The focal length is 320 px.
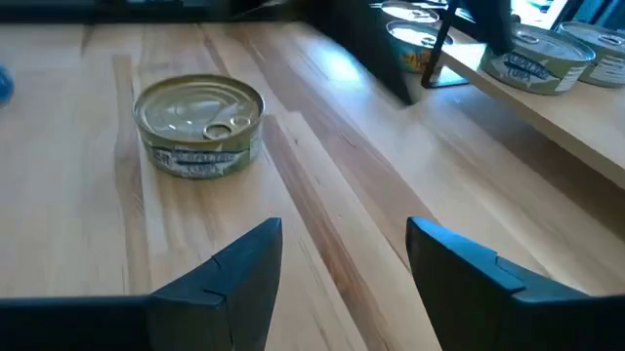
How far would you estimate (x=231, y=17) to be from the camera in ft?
1.398

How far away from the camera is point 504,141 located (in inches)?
11.73

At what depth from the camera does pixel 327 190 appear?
0.221m

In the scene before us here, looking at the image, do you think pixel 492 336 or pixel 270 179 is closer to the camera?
pixel 492 336

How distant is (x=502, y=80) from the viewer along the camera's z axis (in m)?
0.284

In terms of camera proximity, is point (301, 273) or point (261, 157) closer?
point (301, 273)

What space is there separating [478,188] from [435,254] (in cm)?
18.5

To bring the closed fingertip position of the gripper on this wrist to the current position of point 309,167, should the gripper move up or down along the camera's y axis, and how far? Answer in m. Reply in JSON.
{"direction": "up", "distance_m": 0.025}

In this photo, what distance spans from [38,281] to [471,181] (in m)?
0.277

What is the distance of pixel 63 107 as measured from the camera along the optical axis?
24.8cm

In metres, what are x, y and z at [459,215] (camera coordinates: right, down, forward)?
(0.098, 0.028, 0.220)

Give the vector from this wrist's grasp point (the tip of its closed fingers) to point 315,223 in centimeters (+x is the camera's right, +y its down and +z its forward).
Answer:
(-1.2, 1.1, 8.9)

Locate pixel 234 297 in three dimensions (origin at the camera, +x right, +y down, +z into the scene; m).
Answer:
(-0.017, 0.024, 0.062)

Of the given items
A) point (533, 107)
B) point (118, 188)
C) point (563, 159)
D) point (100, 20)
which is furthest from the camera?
point (100, 20)

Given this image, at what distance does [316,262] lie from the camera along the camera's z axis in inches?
7.02

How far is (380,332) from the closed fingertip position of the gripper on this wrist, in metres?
0.077

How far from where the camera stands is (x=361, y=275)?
0.579 feet

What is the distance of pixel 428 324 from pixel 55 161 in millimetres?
249

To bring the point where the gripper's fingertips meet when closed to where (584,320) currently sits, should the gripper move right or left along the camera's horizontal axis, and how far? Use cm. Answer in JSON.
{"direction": "right", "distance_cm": 2.6}

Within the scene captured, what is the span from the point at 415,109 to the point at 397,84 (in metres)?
0.182

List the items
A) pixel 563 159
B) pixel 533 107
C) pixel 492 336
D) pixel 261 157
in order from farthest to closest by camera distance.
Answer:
pixel 563 159
pixel 533 107
pixel 261 157
pixel 492 336

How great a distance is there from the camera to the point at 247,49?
0.372 metres

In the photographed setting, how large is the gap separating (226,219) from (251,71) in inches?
7.70

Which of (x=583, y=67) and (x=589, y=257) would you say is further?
(x=583, y=67)

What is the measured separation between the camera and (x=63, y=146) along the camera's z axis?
21.7cm

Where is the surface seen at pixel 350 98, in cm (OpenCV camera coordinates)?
(3.2, -7.7, 31.8)

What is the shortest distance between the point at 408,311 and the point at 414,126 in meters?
0.182
